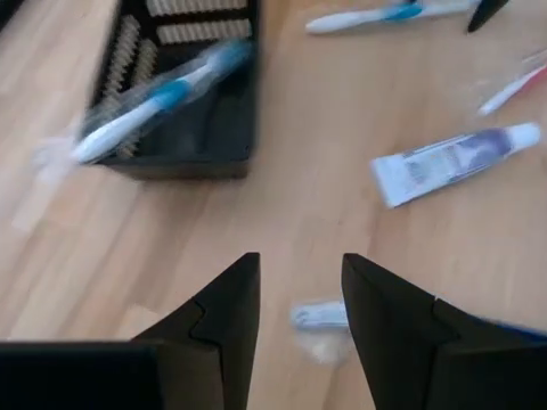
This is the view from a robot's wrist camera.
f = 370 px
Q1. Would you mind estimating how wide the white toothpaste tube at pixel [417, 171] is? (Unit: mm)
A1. Something like 27 millimetres.

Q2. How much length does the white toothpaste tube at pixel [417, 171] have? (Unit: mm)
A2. That's around 102 millimetres.

